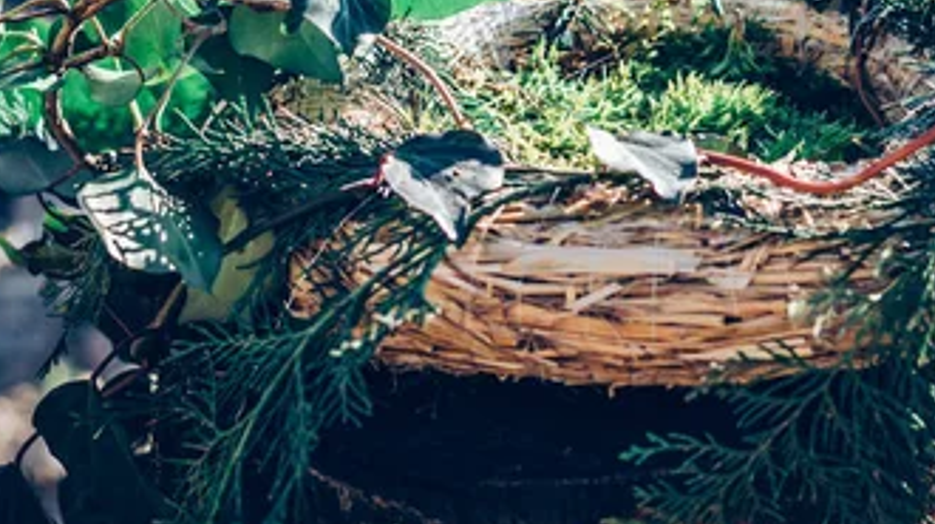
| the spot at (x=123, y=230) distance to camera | 29.9 inches |
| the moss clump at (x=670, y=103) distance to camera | 33.9 inches |
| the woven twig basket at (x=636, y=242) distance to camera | 29.9 inches |
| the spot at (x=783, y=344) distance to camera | 30.0 inches |
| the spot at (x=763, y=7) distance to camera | 36.1 inches |
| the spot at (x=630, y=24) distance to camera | 36.4 inches |
